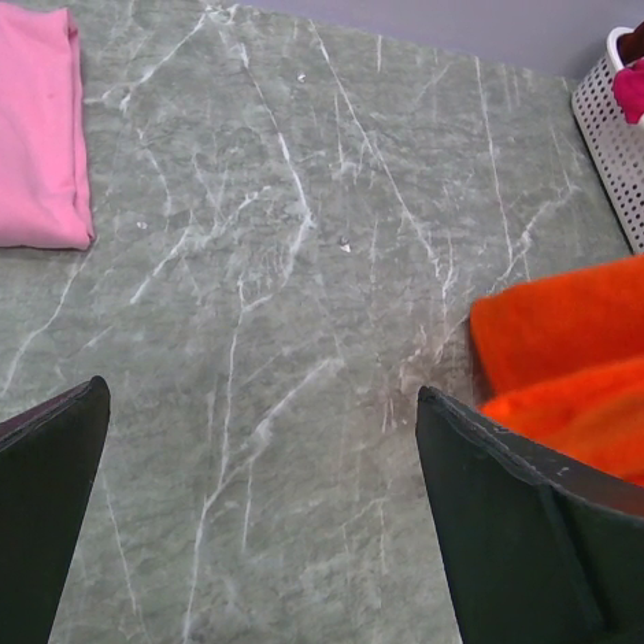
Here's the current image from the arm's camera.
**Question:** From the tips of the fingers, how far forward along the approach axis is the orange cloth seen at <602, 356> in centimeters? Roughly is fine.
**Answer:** roughly 16 cm

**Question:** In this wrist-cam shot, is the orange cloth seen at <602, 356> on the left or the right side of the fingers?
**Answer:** right

